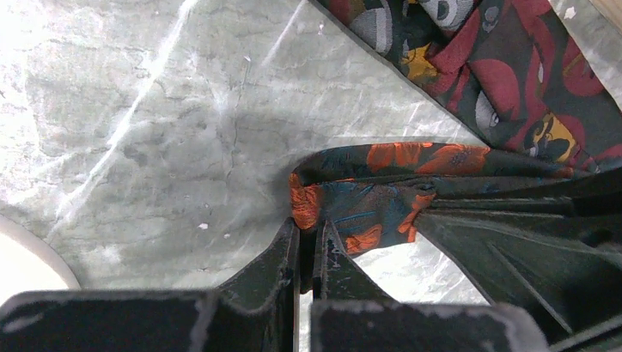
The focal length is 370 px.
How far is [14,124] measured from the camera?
0.368 ft

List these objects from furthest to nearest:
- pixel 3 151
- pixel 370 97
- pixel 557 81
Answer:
pixel 557 81 > pixel 370 97 > pixel 3 151

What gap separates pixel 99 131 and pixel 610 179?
185 mm

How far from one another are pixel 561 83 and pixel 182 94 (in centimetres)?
20.0

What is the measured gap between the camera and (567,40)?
185 millimetres

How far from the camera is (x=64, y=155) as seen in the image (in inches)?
4.76

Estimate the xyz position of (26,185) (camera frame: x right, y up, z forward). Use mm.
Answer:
(-90, -3, 120)

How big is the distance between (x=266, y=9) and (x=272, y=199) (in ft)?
0.24

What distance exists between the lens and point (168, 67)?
122 mm

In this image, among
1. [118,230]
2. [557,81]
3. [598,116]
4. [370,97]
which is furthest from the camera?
[598,116]

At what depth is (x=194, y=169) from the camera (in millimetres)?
140

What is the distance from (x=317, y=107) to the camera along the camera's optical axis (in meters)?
0.15

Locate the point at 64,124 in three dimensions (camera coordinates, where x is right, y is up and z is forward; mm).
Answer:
(-76, 16, 117)

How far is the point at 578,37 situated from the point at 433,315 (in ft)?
0.76

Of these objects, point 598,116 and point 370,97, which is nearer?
point 370,97

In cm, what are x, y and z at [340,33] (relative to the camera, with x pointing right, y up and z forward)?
(1.1, 5.4, 14.1)

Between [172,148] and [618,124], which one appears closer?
[172,148]

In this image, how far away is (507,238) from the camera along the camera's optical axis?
152 mm

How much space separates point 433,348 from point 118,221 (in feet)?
0.44

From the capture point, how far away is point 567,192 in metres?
0.14

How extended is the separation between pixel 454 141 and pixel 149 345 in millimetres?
184

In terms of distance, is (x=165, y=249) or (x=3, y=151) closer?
(x=3, y=151)

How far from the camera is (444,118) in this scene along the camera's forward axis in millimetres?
181
